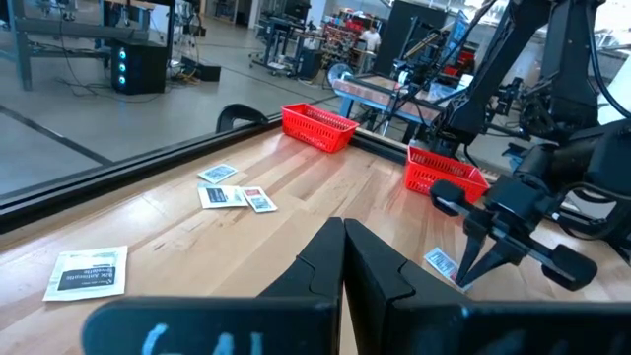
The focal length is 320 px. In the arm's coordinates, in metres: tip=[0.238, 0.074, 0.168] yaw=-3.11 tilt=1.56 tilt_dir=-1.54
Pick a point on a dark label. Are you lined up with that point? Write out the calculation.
Dark label: at (77, 279)
Spot straight below the gripper: below the picture
Error right in the picture ≈ -0.170 m
Error up in the picture ≈ 0.110 m
Picture right, in the arm's axes = (cos(yaw), sin(yaw)) = (cos(-3.11), sin(-3.11)) = (-1.000, -0.032)
Picture up, in the arm's axes = (-sin(yaw), cos(yaw)) = (0.032, -1.000)
Move = error right × picture right + error up × picture up = -0.170 × (-1.000, -0.032) + 0.110 × (0.032, -1.000) = (0.174, -0.105) m
New position = tip + move = (0.238, 0.074) + (0.174, -0.105) = (0.412, -0.031) m
Distance to move = √(0.174² + (-0.105)²) = 0.203 m
Lined up (within 0.02 m)? 0.203 ≥ 0.02, so no
